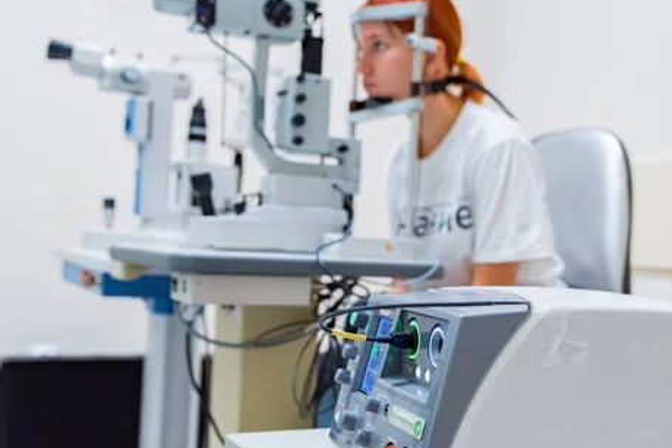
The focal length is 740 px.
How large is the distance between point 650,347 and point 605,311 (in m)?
0.06

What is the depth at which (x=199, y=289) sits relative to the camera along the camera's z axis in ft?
3.87

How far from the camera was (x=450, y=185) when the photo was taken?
1584 millimetres

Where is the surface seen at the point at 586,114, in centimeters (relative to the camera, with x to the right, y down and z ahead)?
(83, -36, 242)

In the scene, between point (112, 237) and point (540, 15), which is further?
point (540, 15)

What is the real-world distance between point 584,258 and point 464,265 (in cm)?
24

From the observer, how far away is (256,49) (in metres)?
1.42

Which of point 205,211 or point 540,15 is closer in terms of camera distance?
point 205,211

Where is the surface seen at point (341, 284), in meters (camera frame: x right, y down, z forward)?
(0.01, 0.11, 1.35)

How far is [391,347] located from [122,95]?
6.39ft

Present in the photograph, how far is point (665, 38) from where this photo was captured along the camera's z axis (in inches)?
84.9

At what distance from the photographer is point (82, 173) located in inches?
93.5

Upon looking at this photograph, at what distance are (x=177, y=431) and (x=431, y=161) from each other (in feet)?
2.97

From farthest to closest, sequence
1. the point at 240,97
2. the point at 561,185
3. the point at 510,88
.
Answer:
the point at 510,88, the point at 240,97, the point at 561,185

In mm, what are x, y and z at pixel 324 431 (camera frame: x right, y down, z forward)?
(-14, 242, 860)

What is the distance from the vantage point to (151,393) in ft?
6.07

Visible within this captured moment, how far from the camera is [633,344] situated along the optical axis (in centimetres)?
62

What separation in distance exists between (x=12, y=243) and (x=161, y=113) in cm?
76

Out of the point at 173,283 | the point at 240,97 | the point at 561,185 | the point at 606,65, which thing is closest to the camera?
the point at 173,283

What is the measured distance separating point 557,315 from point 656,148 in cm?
176

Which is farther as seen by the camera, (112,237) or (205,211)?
(112,237)

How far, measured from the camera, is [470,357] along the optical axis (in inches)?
22.7

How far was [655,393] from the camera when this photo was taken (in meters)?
0.63
